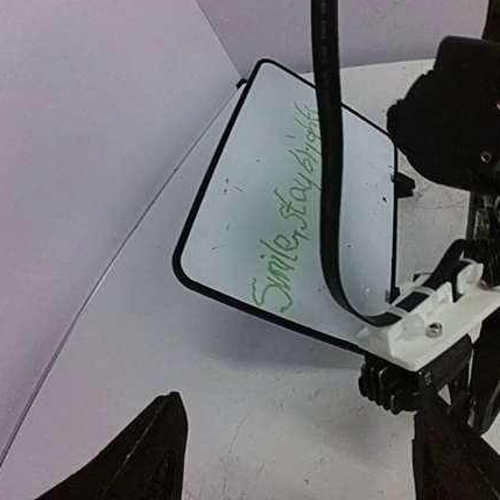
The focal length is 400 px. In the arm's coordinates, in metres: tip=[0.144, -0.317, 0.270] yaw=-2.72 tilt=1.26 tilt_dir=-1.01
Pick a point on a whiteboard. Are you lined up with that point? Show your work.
Whiteboard: pixel (248, 244)
Where the gripper would land if lowered straight down: (424, 485)
Offset right in the picture ≈ -0.093 m
Offset up in the picture ≈ 0.176 m
Picture right, in the arm's axes = (cos(yaw), sin(yaw)) = (cos(-2.72), sin(-2.72)) = (-0.912, -0.409)
Picture up, in the arm's axes = (-sin(yaw), cos(yaw)) = (0.409, -0.912)
Move = offset right × picture right + offset up × picture up = -0.093 × (-0.912, -0.409) + 0.176 × (0.409, -0.912) = (0.157, -0.122) m
Target = tip + move = (0.144, -0.317) + (0.157, -0.122) = (0.301, -0.439) m
Length of the move = √(0.157² + (-0.122)²) = 0.199 m
Lined up (within 0.02 m)? 0.199 ≥ 0.02, so no
